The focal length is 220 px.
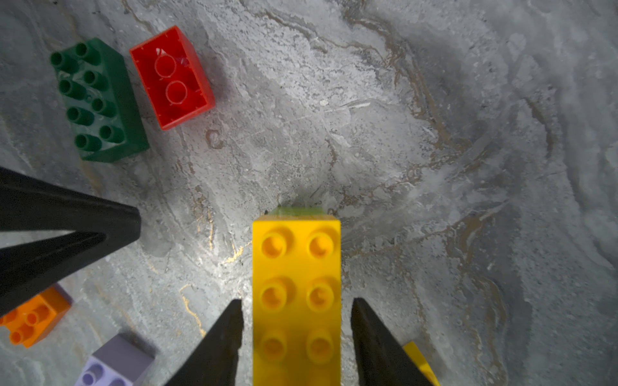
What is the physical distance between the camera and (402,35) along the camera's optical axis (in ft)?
0.476

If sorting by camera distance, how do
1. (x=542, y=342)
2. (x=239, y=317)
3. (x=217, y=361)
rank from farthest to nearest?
(x=542, y=342) > (x=239, y=317) > (x=217, y=361)

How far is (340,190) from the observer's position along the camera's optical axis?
0.481 ft

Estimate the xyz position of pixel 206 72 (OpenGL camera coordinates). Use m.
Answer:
(-0.063, 0.074, -0.147)

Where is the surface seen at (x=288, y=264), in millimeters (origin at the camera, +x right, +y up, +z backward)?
(-4, -25, -76)

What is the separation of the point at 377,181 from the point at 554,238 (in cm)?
12.5

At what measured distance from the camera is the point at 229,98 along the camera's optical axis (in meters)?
0.147

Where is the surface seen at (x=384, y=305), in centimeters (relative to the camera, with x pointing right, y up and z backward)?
(5.8, -7.4, -14.6)

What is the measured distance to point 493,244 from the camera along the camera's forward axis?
0.477ft

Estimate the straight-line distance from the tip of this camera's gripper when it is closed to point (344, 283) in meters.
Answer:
0.060

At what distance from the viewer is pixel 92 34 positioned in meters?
0.147

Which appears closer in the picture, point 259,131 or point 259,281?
point 259,281

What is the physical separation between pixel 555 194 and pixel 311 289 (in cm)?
18.4

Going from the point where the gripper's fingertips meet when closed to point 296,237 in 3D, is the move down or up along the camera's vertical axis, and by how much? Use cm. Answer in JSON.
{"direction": "up", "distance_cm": 3.5}

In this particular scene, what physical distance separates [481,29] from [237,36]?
0.164 meters

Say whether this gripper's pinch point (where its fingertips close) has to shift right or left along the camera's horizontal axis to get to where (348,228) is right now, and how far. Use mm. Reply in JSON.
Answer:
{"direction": "right", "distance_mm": 33}

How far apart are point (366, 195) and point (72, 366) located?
23.4 cm

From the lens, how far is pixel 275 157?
14.7 cm

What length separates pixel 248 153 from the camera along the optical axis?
0.482ft

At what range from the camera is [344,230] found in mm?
146

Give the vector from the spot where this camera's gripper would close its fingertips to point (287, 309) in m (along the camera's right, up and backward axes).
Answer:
(-0.005, 0.011, 0.019)

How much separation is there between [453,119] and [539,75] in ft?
0.208

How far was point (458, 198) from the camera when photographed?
0.146m

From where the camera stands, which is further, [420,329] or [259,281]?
[420,329]

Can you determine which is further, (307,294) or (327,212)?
(327,212)

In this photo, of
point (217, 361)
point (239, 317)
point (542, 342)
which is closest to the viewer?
point (217, 361)

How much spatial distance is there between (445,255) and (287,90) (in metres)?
0.149
